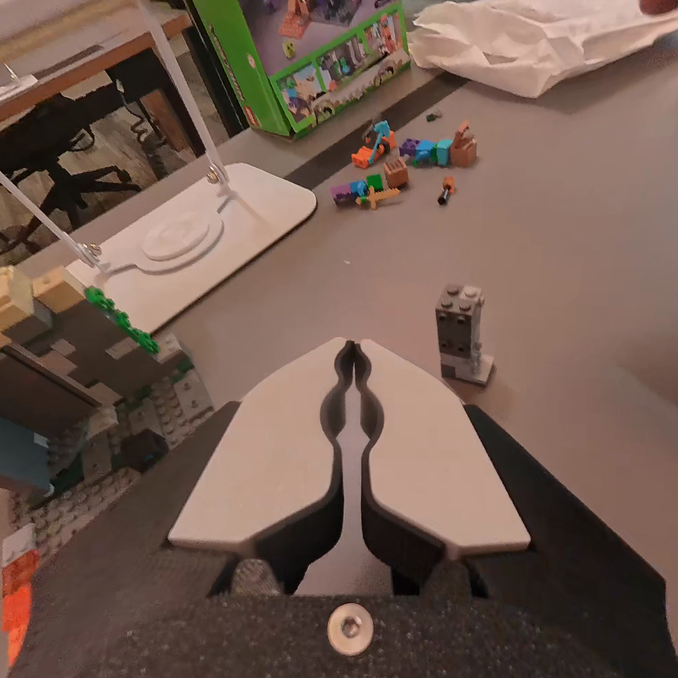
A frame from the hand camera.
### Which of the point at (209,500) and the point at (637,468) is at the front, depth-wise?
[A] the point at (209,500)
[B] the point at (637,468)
A

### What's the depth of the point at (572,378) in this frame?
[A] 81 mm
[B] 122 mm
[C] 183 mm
C

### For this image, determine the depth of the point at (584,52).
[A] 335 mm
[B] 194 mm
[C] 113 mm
A

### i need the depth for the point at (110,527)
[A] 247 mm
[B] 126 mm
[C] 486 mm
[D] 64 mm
D

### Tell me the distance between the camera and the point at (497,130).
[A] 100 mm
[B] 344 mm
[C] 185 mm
B

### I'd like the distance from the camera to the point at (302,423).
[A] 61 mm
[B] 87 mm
B

